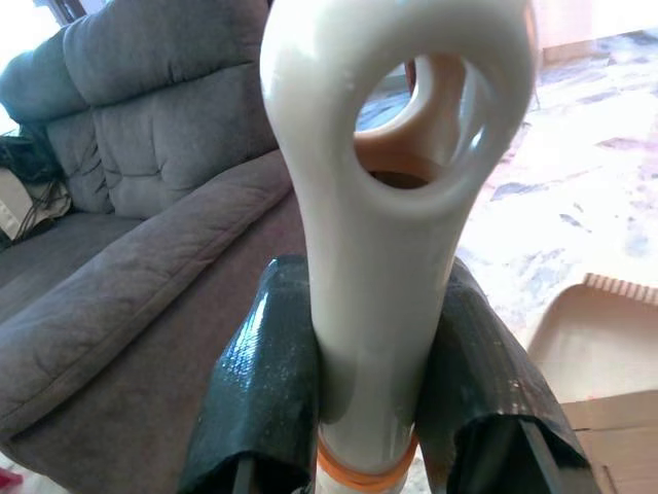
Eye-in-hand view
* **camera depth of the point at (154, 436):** 67.8 cm
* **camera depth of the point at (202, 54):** 83.5 cm
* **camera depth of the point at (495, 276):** 117.5 cm
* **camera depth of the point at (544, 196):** 141.1 cm
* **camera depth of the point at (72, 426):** 58.4 cm
